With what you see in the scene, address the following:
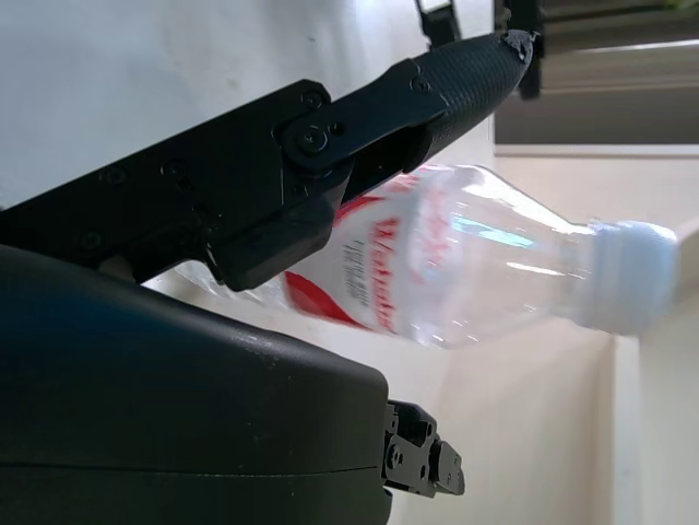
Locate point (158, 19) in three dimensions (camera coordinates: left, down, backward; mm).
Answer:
(71, -87, -151)

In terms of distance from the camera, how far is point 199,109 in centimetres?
17.5

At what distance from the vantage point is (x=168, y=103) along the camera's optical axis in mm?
160

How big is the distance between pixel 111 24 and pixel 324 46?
13.4cm

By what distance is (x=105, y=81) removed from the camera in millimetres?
137

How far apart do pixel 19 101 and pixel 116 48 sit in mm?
37

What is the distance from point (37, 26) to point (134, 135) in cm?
3.9

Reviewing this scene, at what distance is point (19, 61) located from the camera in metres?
0.12

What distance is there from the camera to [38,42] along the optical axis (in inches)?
4.70

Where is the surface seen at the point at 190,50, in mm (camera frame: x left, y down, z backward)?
(65, -82, -164)

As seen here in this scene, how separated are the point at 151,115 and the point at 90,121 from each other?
24mm

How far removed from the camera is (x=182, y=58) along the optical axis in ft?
0.53

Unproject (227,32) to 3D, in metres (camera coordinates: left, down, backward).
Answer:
(0.055, -0.098, -0.180)

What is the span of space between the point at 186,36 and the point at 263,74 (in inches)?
1.91

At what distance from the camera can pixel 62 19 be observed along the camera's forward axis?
12.4 cm

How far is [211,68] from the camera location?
17.6 centimetres

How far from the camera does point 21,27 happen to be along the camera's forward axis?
4.55 inches
